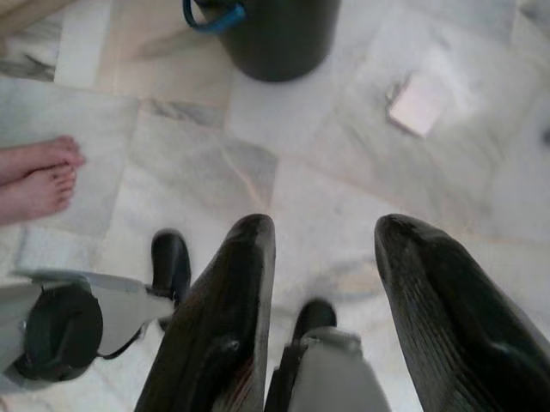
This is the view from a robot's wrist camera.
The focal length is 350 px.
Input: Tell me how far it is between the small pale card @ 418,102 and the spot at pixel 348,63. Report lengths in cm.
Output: 16.6 cm
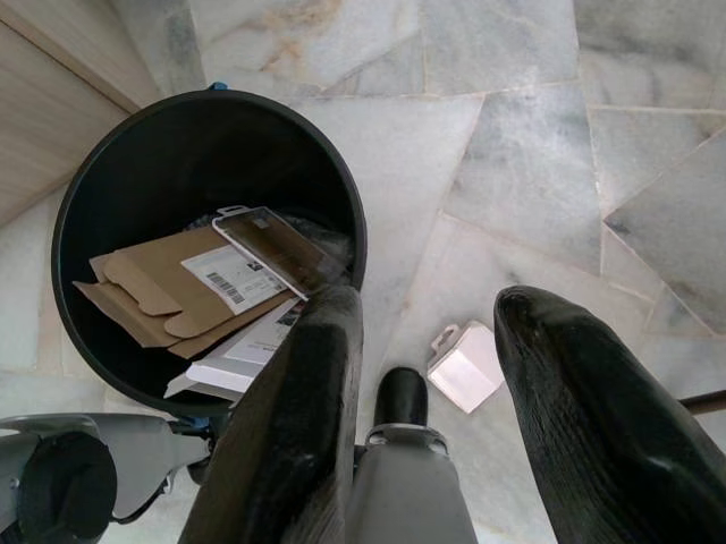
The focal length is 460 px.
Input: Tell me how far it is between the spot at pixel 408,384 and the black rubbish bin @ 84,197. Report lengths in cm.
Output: 44.0 cm
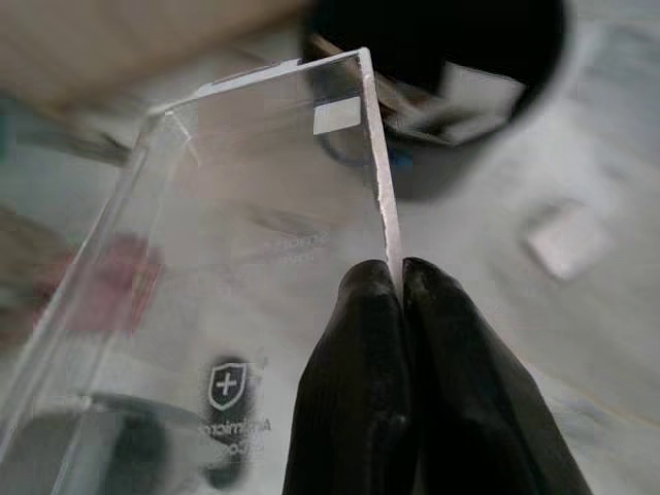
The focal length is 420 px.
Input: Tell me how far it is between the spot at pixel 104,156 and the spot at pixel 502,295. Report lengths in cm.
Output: 79.2 cm
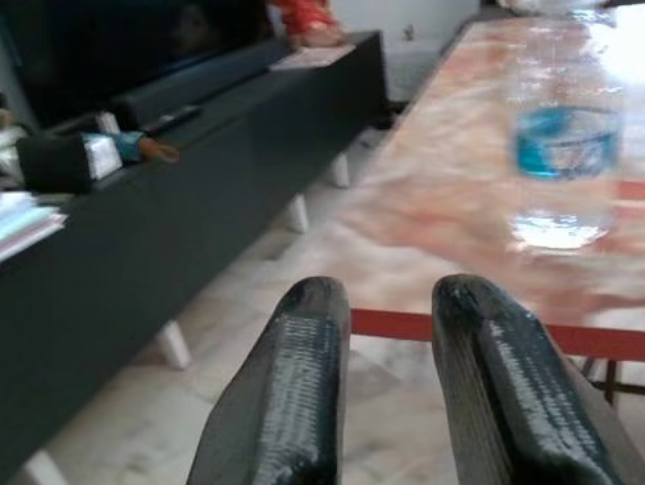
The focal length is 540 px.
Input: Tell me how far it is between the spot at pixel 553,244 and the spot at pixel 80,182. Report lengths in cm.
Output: 88.6 cm
